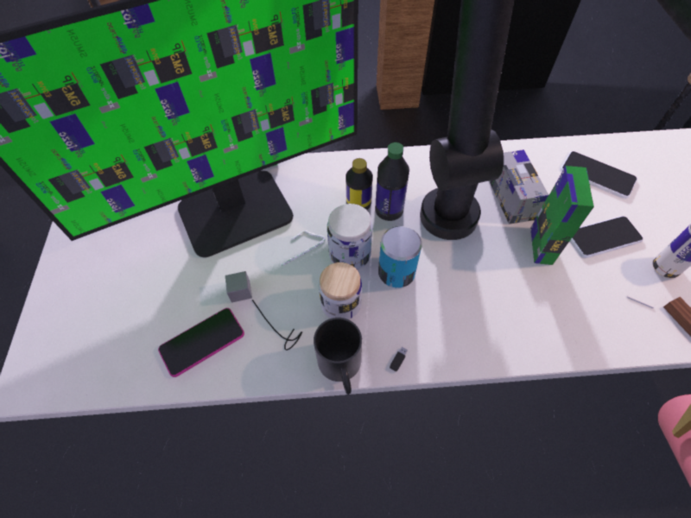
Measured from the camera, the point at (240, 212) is 0.973 m away.
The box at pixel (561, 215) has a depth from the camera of 0.785 m.
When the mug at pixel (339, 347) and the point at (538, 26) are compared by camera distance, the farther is the point at (538, 26).
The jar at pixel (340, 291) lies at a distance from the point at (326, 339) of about 0.095 m.
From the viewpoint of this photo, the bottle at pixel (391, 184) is 0.869 m away.
